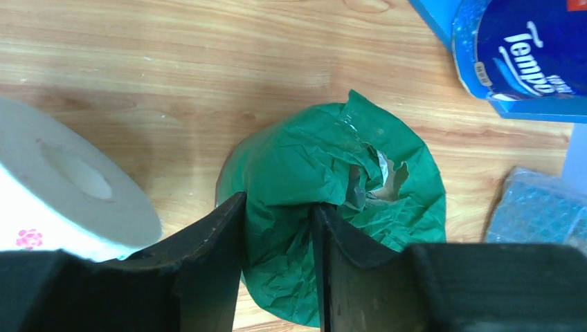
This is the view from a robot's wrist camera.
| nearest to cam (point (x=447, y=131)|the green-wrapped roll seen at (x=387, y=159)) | the green-wrapped roll seen at (x=387, y=159) |
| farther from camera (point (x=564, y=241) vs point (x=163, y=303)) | point (x=564, y=241) |
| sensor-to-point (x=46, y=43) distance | 18.5 centimetres |
